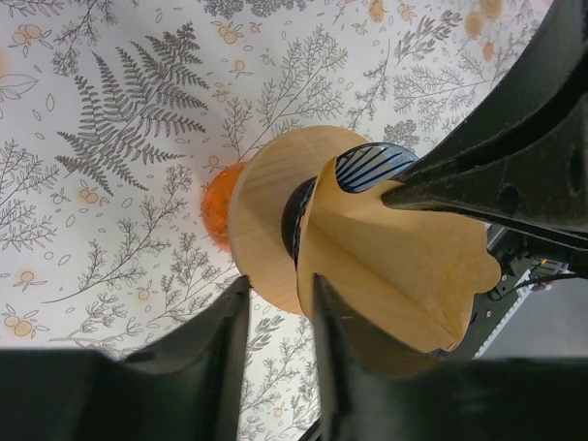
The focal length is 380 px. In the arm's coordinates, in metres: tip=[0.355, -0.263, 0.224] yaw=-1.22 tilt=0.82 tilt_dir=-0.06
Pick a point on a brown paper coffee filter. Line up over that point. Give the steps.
Brown paper coffee filter: pixel (410, 268)
Going straight down, the gripper lands at: (228, 252)
Error right in the picture: about 0.080 m
Error up in the picture: about -0.004 m
Picture right, in the arm's axes = (cos(yaw), sin(yaw)) = (cos(-1.22), sin(-1.22)) = (0.344, -0.939)
Picture up, in the arm's axes = (-sin(yaw), cos(yaw)) = (0.939, 0.344)
Move = error right * picture right + error up * picture up = 0.080 * (0.344, -0.939) + (-0.004) * (0.939, 0.344) = (0.024, -0.076) m
New position = tip + move = (0.355, -0.263) + (0.024, -0.076) = (0.379, -0.339) m
Length of the move = sqrt(0.024^2 + (-0.076)^2) = 0.080 m
Lined up before moving (within 0.02 m)? 0.080 >= 0.02, so no
